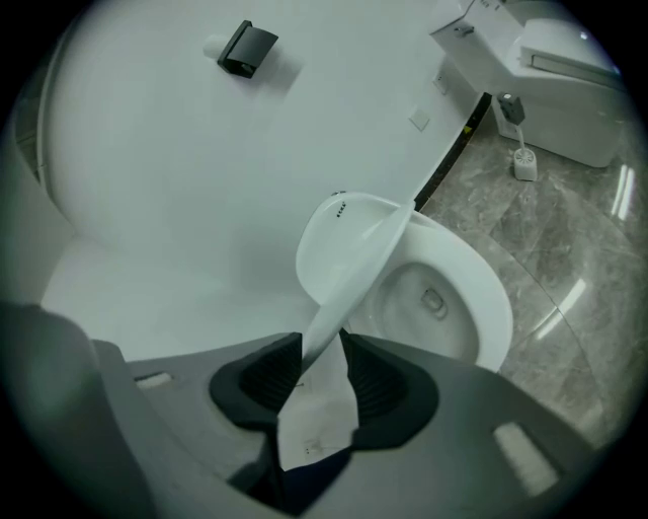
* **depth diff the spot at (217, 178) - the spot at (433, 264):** 233 millimeters
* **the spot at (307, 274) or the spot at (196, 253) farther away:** The spot at (196, 253)
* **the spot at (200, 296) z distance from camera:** 742 millimeters
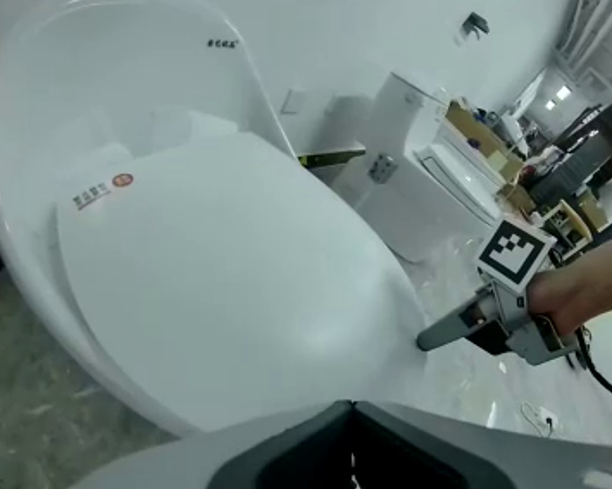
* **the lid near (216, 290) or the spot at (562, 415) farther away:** The spot at (562, 415)
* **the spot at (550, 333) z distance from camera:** 186 millimeters
